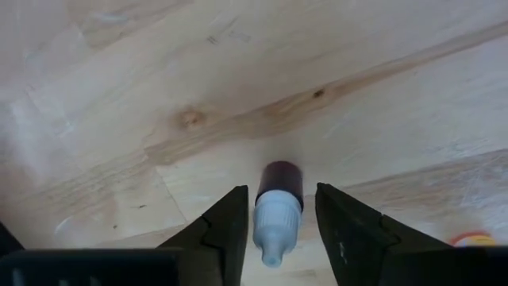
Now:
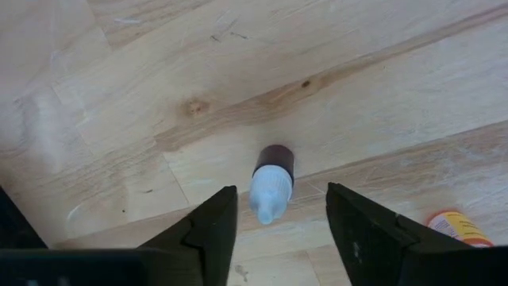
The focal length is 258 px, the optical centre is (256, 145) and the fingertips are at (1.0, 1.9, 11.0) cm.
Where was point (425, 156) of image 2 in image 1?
[452, 176]
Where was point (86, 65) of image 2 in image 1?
[65, 69]
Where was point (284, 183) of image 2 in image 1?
[293, 213]
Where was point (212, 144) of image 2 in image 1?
[211, 158]
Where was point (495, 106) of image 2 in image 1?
out of view
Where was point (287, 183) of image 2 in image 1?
[296, 211]
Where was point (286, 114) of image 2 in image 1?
[295, 127]
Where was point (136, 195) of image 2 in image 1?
[127, 211]
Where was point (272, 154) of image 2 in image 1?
[278, 173]
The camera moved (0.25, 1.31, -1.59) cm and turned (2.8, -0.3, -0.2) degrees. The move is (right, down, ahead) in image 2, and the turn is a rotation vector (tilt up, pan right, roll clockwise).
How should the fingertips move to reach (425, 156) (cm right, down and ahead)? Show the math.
In image 1: (452, 176)
Lens distortion: small
Without the rotation = (452, 176) rotated by (-2.8, 0.3, 0.2) degrees = (455, 190)
Shift in y = 190 - 156 = 34 px
Pixels from centre = 190 - 145 = 45 px
Depth = (focal length × move down - pixels from centre × move ahead) / shift = (258 × 1.31 - 45 × (-1.59)) / 34 = (337.98 - (-71.55)) / 34 = 409.53 / 34 = 12.0 cm
Right of the camera = (x - centre x) × depth / focal length = (425 - 256) × 12.0 / 258 = 7.9 cm
Down from the camera = (y - centre y) × depth / focal length = (156 - 145) × 12.0 / 258 = 0.5 cm
Offset = (right, down, depth) - fingertips = (7.9, 0.5, 12.0) - (1.0, 1.9, 11.0) = (6.9, -1.4, 1.0) cm
Between the fingers? no
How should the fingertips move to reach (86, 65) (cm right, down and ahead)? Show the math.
In image 1: (65, 69)
Lens distortion: small
Without the rotation = (65, 69) rotated by (-2.8, 0.3, 0.2) degrees = (70, 82)
Shift in y = 82 - 65 = 17 px
Pixels from centre = 82 - 145 = -63 px
Depth = (focal length × move down - pixels from centre × move ahead) / shift = (258 × 1.31 - (-63) × (-1.59)) / 17 = (337.98 - 100.17) / 17 = 237.81 / 17 = 14.0 cm
Right of the camera = (x - centre x) × depth / focal length = (86 - 256) × 14.0 / 258 = -9.2 cm
Down from the camera = (y - centre y) × depth / focal length = (65 - 145) × 14.0 / 258 = -4.3 cm
Offset = (right, down, depth) - fingertips = (-9.2, -4.3, 14.0) - (1.0, 1.9, 11.0) = (-10.2, -6.2, 3.0) cm
Between the fingers? no
